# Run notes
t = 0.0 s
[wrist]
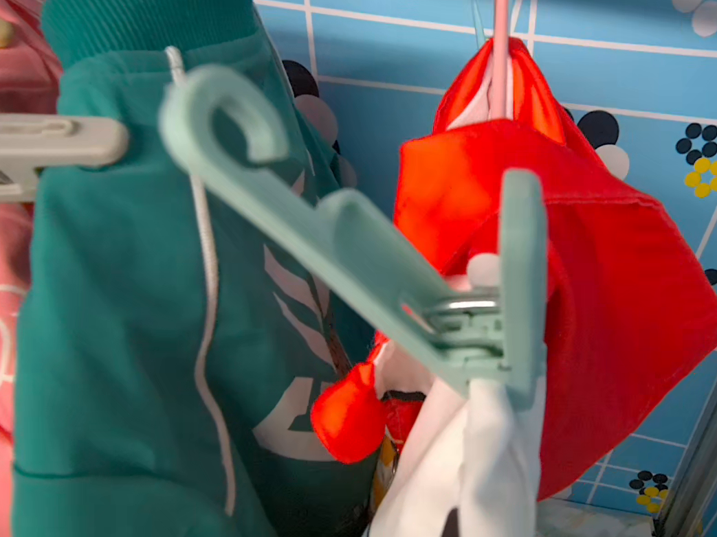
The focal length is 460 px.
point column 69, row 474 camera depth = 16 cm
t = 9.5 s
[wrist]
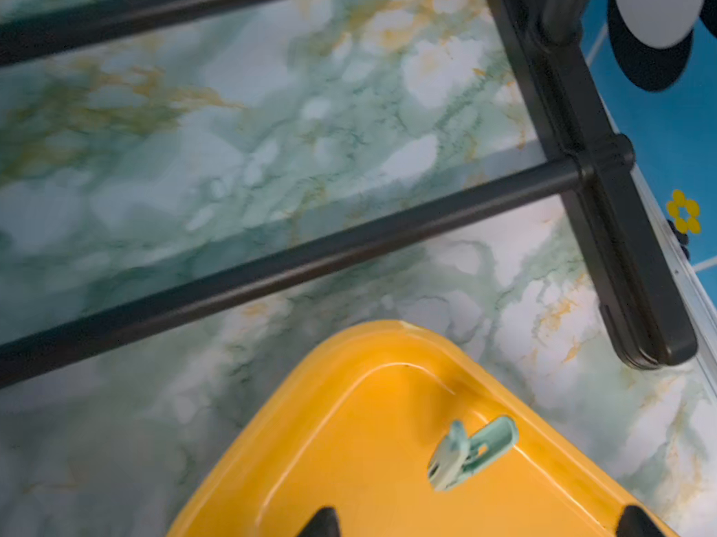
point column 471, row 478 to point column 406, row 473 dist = 4 cm
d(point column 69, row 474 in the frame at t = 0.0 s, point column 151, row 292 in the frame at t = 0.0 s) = 5 cm
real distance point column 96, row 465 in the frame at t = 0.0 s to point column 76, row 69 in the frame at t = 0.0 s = 12 cm
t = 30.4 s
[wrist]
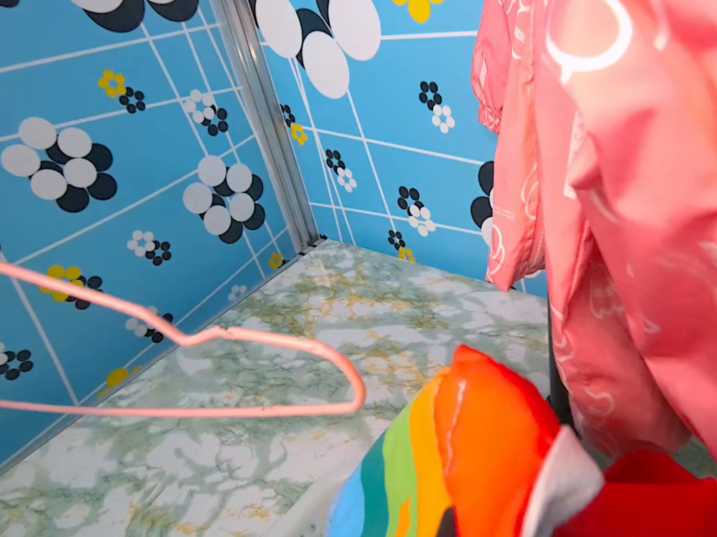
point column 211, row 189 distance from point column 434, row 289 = 41 cm
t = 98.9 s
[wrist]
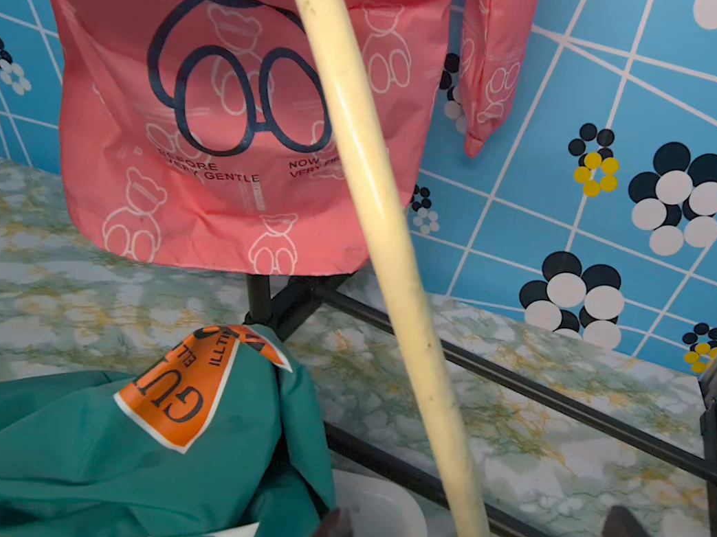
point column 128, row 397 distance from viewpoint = 28 cm
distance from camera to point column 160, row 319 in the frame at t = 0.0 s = 18 cm
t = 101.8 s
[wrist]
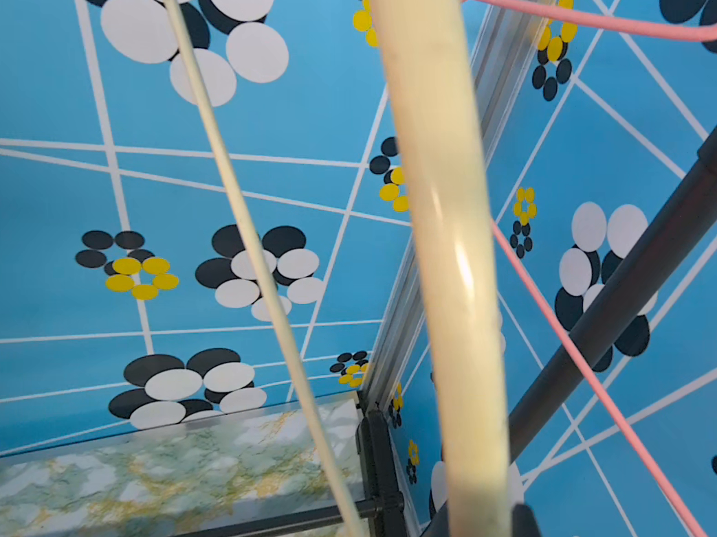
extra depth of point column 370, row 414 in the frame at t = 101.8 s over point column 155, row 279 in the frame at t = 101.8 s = 17 cm
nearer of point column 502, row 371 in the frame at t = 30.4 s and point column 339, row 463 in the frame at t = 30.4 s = point column 502, row 371 in the frame at t = 30.4 s
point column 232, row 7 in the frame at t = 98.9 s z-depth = 29 cm
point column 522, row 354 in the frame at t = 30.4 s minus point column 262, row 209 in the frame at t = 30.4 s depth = -36 cm
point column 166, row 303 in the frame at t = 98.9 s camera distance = 62 cm
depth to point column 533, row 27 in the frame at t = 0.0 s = 38 cm
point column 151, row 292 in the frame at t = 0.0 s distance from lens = 18 cm
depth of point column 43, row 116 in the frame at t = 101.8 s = 37 cm
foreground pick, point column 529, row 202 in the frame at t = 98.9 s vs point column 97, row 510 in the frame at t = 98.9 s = point column 97, row 510 in the frame at t = 98.9 s
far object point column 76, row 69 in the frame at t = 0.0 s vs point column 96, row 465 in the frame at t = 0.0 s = point column 76, row 69 in the frame at t = 0.0 s
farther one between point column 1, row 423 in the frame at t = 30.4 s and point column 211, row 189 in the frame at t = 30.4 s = point column 211, row 189 in the frame at t = 30.4 s
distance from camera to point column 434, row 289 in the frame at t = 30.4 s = 73 cm
